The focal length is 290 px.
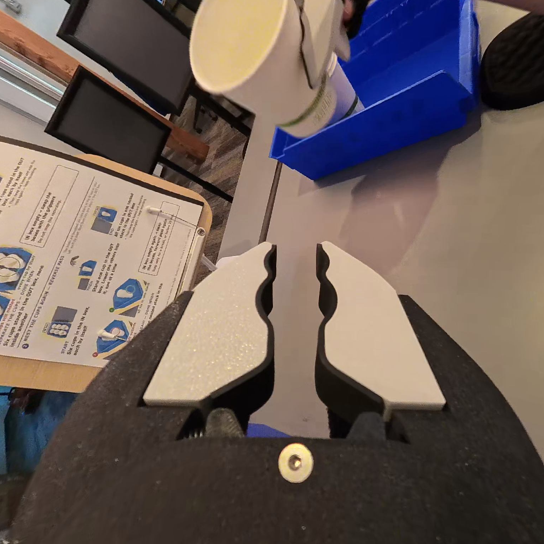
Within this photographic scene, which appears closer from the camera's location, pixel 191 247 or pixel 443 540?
pixel 443 540

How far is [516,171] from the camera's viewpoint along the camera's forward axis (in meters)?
0.286

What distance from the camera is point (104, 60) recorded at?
78.9 centimetres

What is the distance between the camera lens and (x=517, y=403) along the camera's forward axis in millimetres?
235

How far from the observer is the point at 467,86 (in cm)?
30.3

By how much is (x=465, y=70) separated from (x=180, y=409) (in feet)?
1.463

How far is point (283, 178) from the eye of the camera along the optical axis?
61.8cm

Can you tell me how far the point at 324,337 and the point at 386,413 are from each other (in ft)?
0.078

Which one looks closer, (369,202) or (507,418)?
(507,418)

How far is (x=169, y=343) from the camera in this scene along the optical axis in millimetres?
79

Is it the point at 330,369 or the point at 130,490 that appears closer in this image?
the point at 130,490

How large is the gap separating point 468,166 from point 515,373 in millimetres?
238

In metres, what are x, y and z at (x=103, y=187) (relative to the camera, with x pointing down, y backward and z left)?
(-0.132, -0.470, 0.259)

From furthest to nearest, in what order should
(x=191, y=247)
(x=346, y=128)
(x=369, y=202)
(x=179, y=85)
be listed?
(x=179, y=85)
(x=191, y=247)
(x=369, y=202)
(x=346, y=128)

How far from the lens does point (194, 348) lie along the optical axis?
7.8cm

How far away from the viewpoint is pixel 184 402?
6.6 centimetres

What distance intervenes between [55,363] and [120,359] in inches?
17.11

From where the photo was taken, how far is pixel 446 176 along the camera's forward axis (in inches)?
13.52

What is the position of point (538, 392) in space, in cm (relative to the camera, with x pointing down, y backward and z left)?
(10.3, -22.6, -22.9)

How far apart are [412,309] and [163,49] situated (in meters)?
1.072

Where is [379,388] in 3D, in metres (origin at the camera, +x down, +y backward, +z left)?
(0.027, -0.065, -0.025)

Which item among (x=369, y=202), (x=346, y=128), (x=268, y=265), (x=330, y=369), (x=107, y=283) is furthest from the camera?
(x=107, y=283)

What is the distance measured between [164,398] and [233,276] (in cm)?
4.7
